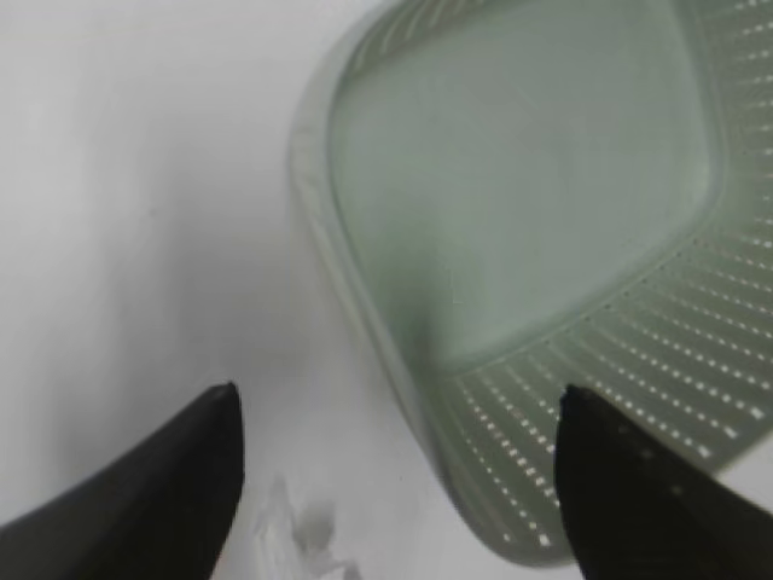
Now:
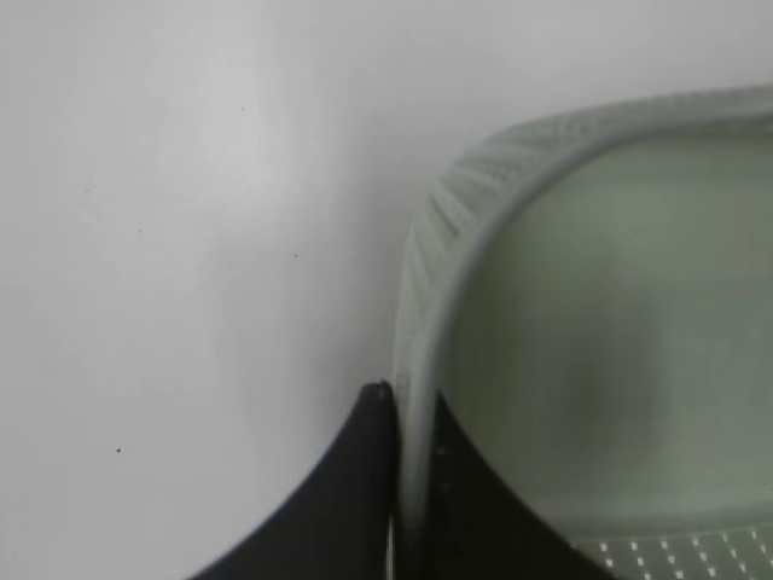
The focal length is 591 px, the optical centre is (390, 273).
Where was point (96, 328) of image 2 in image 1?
out of view
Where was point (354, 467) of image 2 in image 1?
on the gripper
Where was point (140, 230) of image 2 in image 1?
out of view
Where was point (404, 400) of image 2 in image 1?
on the gripper
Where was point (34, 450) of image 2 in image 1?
out of view
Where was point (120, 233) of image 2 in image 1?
out of view
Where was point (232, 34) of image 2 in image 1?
out of view
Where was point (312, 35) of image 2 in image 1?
out of view
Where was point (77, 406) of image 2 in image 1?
out of view
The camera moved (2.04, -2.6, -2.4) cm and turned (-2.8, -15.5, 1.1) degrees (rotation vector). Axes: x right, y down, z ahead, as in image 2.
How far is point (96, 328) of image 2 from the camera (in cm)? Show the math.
Same point in image 1: out of view, so can't triangulate
Estimated depth ≈ 22.0 cm
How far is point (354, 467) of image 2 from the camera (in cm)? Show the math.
Same point in image 1: it moves with the camera, so can't triangulate
Estimated depth ≈ 8.6 cm
